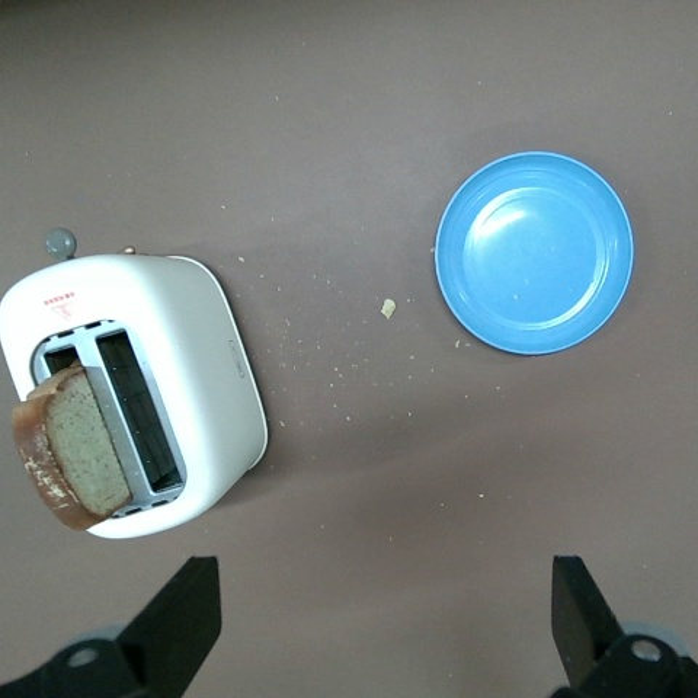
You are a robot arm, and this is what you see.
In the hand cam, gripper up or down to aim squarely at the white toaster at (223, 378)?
Up.
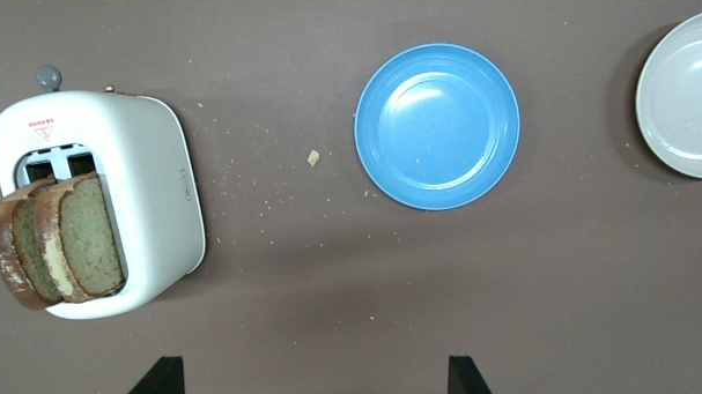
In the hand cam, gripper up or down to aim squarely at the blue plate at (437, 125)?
Up.
